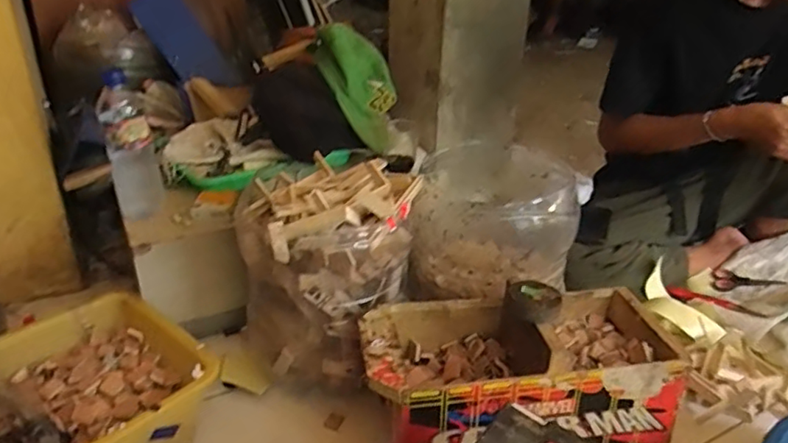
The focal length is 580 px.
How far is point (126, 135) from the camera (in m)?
0.828
